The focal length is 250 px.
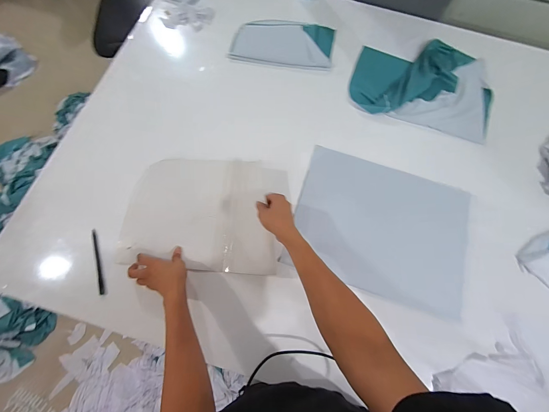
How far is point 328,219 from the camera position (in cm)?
65.7

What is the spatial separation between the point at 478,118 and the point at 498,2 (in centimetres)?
86.3

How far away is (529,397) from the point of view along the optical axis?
0.55 meters

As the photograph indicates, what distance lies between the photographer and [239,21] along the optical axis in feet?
2.85

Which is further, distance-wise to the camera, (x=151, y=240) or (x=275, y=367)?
(x=151, y=240)

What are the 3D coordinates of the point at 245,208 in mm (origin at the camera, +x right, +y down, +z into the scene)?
(-75, 8, 641)

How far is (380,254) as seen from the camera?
2.120 ft

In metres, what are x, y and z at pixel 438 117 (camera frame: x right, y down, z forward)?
(0.500, -0.270, 0.766)

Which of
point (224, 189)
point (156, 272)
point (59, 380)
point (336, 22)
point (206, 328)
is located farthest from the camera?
point (59, 380)

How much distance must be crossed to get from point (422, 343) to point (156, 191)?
74.5 centimetres

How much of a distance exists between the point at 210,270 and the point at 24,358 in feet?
4.75

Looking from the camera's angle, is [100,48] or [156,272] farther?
[100,48]

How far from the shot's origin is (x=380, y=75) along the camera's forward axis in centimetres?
79.9

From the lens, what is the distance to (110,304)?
0.57m

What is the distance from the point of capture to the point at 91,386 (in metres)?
1.22

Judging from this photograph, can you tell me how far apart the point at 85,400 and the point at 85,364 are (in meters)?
0.15

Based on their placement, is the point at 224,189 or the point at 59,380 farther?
the point at 59,380

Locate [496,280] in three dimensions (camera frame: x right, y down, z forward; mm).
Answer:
(552, 186, 622)

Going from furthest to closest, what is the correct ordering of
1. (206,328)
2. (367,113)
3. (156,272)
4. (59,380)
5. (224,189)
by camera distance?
(59,380), (367,113), (224,189), (206,328), (156,272)

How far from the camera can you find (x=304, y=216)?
654 mm

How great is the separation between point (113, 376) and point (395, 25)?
1.96 m

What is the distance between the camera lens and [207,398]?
15.56 inches

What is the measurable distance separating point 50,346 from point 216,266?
4.417 feet
